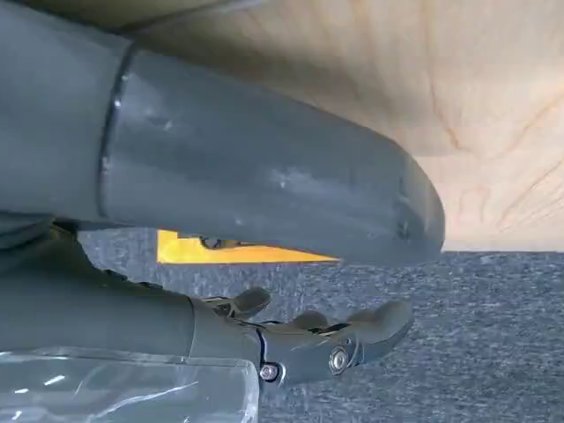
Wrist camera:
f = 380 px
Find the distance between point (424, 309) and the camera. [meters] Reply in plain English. Point (424, 309) appears at a camera distance of 0.698m.
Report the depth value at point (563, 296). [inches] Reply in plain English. Point (563, 296) is at a depth of 24.0in.
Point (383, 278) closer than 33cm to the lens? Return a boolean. False
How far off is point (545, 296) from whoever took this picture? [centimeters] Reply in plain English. The depth of point (545, 296) is 62.0cm.
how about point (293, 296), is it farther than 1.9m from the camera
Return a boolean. False
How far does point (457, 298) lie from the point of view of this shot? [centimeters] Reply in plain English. Point (457, 298) is at a depth of 67.6cm.
